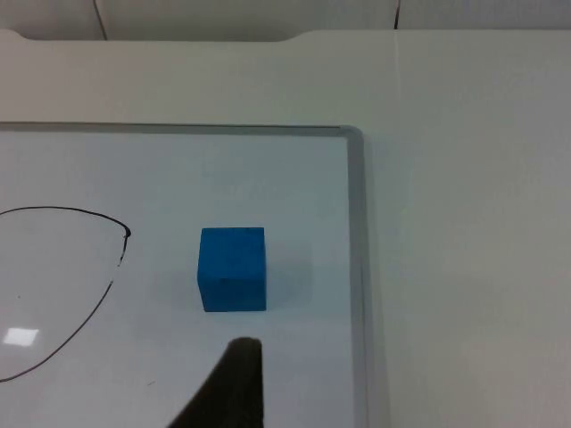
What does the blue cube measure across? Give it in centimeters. 4.9cm
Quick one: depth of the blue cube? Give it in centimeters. 39.0cm
